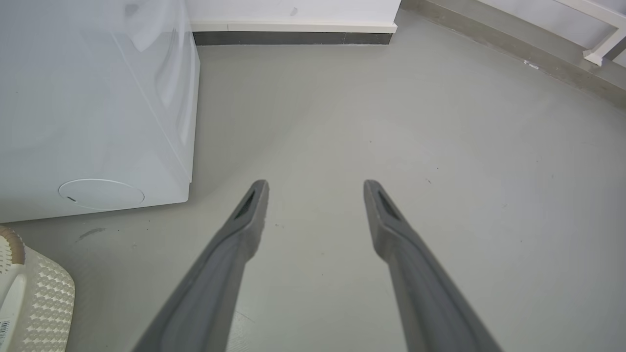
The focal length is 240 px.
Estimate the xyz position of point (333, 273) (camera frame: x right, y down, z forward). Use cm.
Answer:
(3.9, 18.7, 44.7)

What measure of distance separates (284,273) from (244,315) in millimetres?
92

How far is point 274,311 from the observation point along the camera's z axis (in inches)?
15.88

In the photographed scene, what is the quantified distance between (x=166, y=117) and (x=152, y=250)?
242mm

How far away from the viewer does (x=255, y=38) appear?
82.1 centimetres

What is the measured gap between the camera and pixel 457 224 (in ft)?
1.74

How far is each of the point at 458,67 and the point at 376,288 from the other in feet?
2.84

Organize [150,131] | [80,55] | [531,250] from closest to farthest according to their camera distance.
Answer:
1. [80,55]
2. [150,131]
3. [531,250]

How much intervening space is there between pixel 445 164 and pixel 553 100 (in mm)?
628

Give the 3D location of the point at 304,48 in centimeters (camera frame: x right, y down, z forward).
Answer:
(-2.8, -44.3, 85.3)

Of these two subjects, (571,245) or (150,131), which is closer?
(150,131)

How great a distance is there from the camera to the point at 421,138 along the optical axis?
663mm

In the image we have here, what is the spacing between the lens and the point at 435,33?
1030mm

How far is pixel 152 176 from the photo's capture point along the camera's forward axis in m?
0.37

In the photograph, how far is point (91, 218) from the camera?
451 mm

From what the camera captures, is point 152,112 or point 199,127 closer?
point 152,112

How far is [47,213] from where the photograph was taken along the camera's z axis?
1.305ft
